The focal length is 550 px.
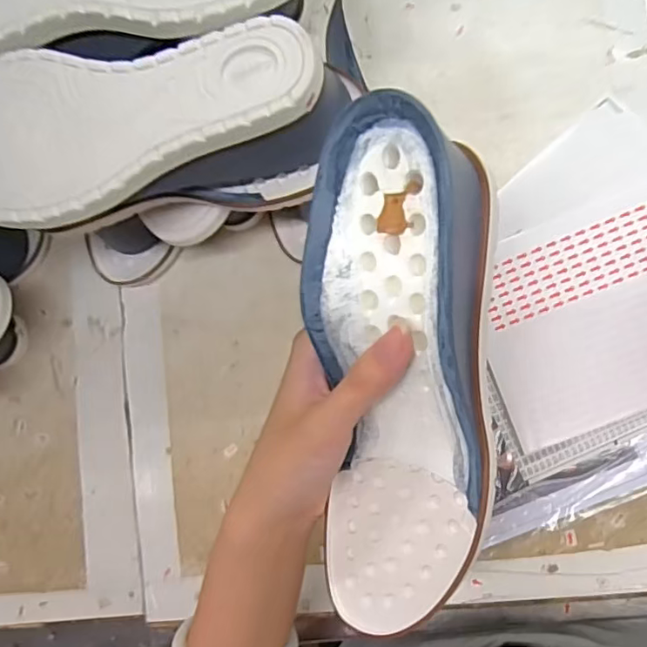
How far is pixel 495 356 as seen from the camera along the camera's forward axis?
0.375 metres

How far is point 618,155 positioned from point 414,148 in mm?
258

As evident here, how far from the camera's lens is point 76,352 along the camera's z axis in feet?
1.631

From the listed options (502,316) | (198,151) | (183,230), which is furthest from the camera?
(183,230)

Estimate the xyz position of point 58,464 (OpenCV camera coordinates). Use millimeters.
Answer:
(-209, 120, 483)

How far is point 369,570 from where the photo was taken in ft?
0.916

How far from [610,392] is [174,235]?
32.1 cm

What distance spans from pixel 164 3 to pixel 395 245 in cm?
21.0

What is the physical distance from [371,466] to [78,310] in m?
0.322

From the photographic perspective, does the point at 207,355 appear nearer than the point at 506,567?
No

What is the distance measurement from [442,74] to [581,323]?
217 millimetres

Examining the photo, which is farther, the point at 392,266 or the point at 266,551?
the point at 266,551

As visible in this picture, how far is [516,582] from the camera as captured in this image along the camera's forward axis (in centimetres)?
34.2

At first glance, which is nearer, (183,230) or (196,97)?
(196,97)

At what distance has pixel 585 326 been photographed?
36.3 cm

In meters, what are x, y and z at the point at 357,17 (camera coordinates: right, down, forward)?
(0.035, -0.231, 0.480)

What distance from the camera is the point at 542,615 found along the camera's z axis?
352 mm

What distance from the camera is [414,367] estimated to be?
0.774ft

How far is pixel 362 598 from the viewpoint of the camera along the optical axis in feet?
0.918

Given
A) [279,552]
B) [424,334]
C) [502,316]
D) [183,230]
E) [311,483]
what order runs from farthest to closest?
1. [183,230]
2. [502,316]
3. [279,552]
4. [311,483]
5. [424,334]

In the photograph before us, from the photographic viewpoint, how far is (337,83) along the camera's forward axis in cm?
36.6

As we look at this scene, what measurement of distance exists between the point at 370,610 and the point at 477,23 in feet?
1.396

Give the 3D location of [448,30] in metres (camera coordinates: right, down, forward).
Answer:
(0.102, -0.217, 0.453)
